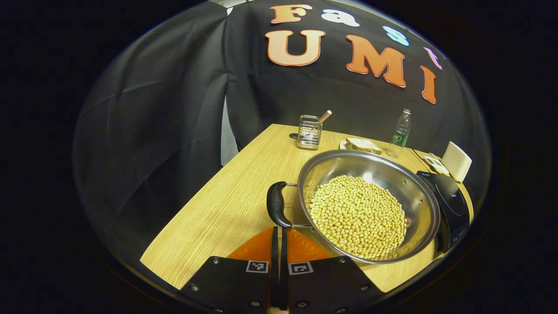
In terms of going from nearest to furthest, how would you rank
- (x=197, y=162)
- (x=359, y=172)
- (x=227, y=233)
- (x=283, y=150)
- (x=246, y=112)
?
(x=227, y=233), (x=359, y=172), (x=283, y=150), (x=197, y=162), (x=246, y=112)

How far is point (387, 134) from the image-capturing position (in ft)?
1.890

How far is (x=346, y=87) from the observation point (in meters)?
0.535

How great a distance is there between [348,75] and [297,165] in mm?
576

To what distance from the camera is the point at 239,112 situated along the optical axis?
0.739m

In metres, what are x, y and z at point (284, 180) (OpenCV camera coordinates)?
(0.012, 0.057, 0.307)

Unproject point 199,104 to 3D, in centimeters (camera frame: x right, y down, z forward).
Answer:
(-37.7, -28.9, 53.3)

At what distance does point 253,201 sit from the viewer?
0.249m

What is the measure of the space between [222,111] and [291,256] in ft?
2.538

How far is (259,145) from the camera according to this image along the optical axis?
460mm

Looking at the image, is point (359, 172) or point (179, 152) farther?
point (179, 152)

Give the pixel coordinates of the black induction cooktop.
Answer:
[451,205]

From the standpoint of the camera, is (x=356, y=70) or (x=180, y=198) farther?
(x=180, y=198)

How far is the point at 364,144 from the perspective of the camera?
41.4 cm

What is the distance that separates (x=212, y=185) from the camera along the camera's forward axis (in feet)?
0.903

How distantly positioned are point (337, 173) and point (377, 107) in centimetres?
54.2

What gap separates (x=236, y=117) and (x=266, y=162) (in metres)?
0.524

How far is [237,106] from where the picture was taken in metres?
0.715
